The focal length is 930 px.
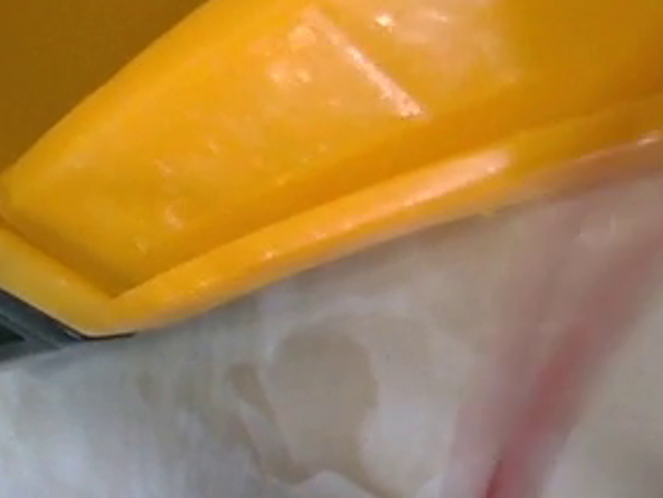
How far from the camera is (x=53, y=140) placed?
102 millimetres

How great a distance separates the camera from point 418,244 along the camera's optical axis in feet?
0.416

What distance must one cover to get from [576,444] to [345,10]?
2.54 inches

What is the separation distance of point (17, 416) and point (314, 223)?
0.617 feet

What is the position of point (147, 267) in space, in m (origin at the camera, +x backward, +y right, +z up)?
(-0.110, -0.021, -0.002)

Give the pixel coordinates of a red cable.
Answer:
(494, 496)

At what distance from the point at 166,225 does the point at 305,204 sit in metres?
0.021

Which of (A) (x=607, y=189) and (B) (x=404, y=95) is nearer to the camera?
(B) (x=404, y=95)

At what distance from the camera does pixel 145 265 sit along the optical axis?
0.110 meters

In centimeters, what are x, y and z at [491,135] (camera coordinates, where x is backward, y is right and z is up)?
(-7.0, 1.2, 0.9)

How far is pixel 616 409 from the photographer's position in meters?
0.104

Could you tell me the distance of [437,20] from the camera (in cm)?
6.4

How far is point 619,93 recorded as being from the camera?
2.43 inches

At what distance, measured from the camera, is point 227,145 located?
8.6 centimetres

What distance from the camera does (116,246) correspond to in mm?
110

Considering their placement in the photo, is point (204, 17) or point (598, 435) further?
point (598, 435)

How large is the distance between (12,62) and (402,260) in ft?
0.187

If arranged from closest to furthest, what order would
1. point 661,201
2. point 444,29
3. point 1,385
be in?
point 444,29, point 661,201, point 1,385
